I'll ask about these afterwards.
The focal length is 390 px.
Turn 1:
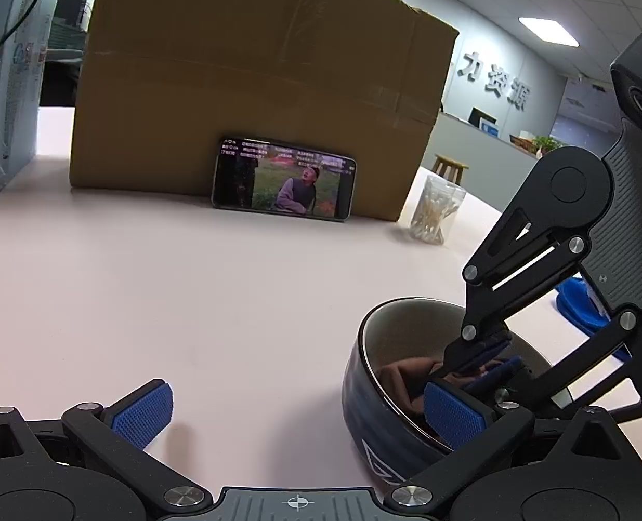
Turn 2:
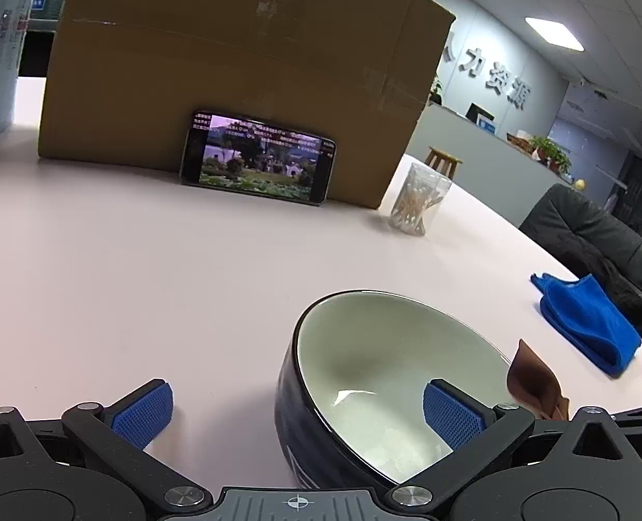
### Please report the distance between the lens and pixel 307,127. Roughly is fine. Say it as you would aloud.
Forty-two centimetres.

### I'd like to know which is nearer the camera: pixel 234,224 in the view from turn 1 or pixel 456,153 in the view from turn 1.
Pixel 234,224 in the view from turn 1.

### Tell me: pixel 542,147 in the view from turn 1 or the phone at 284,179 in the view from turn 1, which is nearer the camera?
The phone at 284,179 in the view from turn 1.

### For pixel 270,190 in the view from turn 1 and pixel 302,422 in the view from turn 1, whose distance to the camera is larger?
Pixel 270,190 in the view from turn 1.

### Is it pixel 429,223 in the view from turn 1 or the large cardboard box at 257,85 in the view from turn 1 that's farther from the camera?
Pixel 429,223 in the view from turn 1.

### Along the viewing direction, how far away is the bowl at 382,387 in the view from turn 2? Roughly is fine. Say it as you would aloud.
Eighteen centimetres.

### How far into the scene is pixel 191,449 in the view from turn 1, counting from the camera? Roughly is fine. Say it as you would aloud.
Fourteen centimetres.

